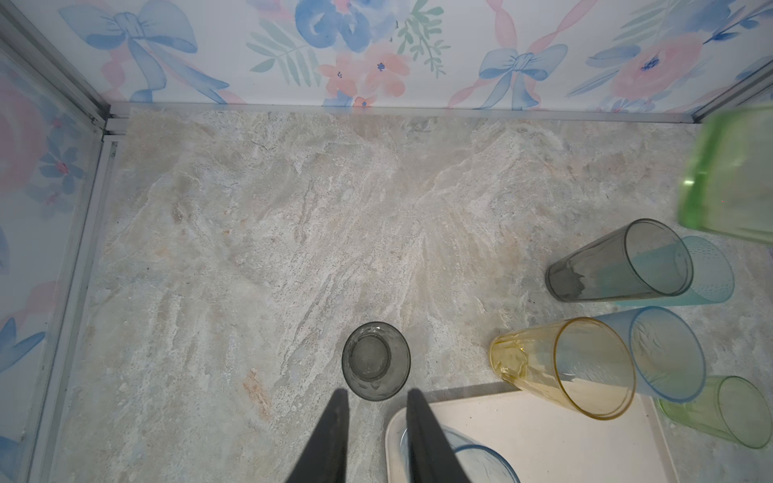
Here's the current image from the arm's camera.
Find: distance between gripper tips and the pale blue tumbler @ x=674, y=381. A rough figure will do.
36 cm
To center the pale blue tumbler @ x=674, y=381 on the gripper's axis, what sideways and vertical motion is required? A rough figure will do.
right: 30 cm, then down: 15 cm
